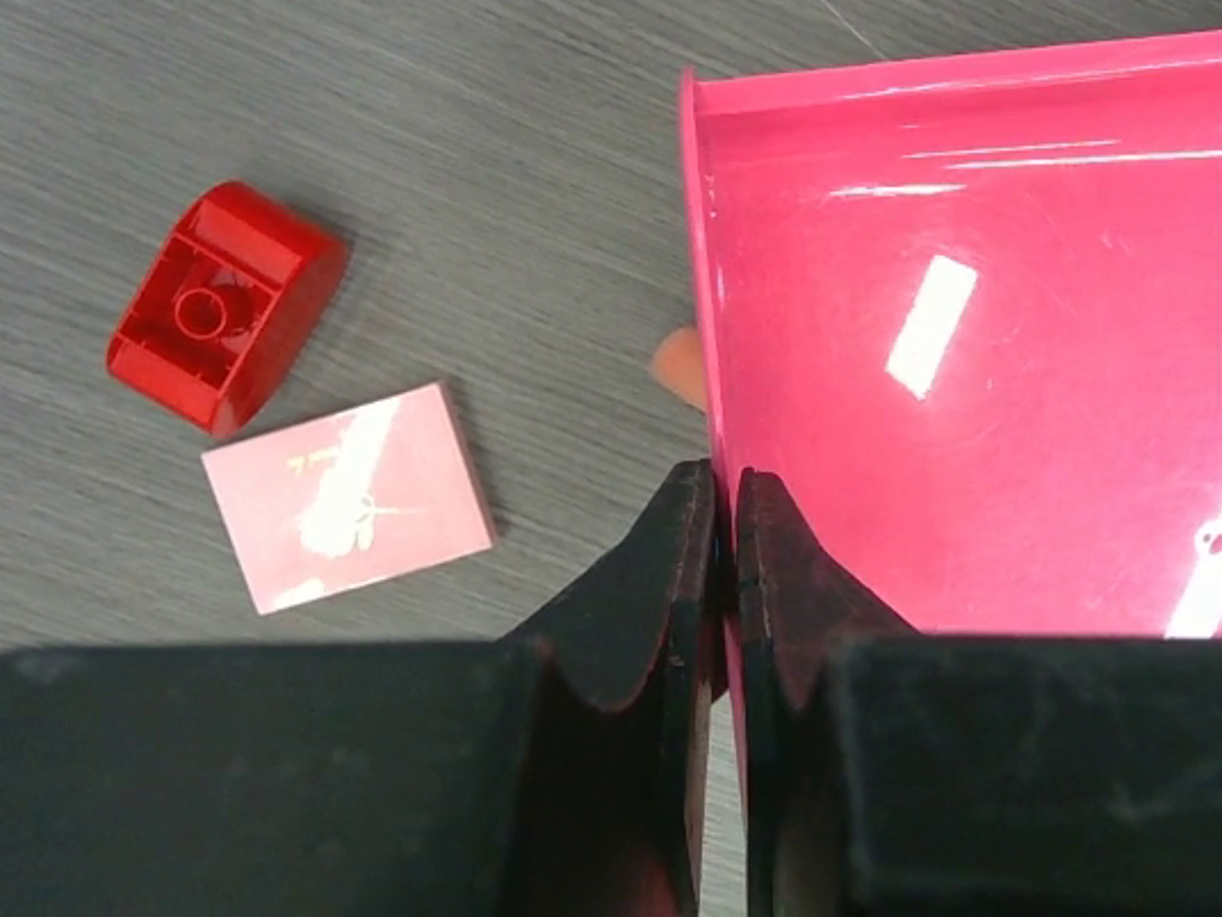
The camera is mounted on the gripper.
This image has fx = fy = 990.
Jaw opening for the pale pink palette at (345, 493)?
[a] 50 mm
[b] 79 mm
[a] 50 mm
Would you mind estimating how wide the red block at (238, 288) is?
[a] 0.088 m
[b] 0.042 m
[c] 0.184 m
[b] 0.042 m
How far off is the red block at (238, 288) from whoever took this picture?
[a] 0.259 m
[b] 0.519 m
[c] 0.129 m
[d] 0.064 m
[a] 0.259 m
